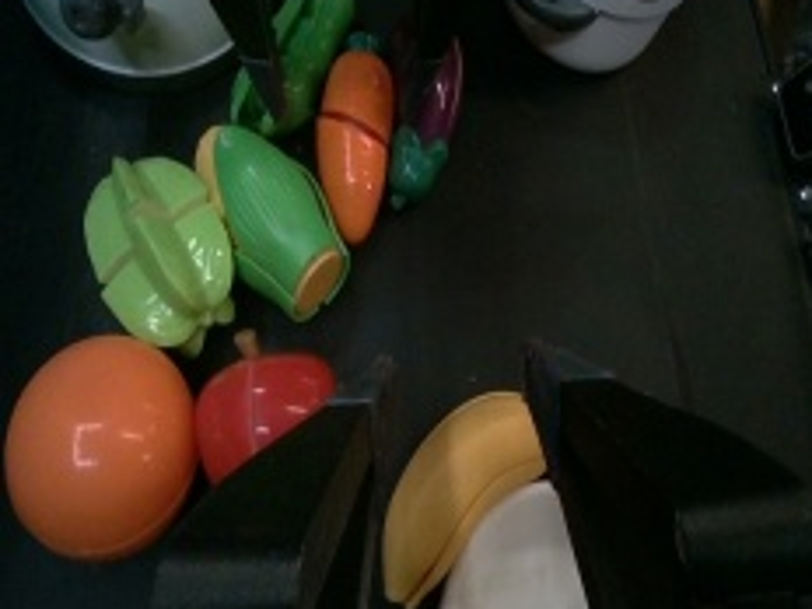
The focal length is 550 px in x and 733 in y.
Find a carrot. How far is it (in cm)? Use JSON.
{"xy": [355, 113], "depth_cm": 24.6}
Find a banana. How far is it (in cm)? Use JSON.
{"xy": [491, 446], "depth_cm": 22.0}
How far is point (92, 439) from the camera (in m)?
0.175
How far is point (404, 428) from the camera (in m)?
0.247
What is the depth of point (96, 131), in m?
0.252
